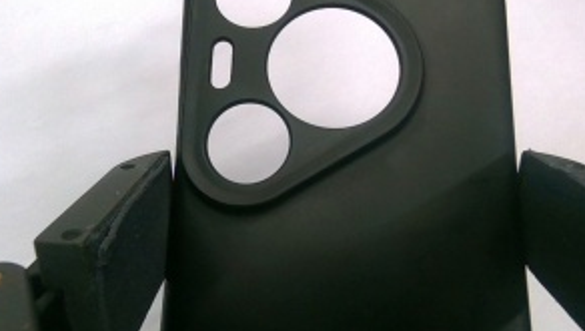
pixel (x=257, y=135)/the black phone case at (x=435, y=81) farther from lens - pixel (x=257, y=135)
3D distance between pixel (x=389, y=211) and the black phone case at (x=435, y=81) - 1.2 inches
Euclidean distance pixel (x=143, y=279) to pixel (x=257, y=135) - 4.4 inches
farther target (pixel (x=203, y=295), pixel (x=105, y=15)) - pixel (x=105, y=15)
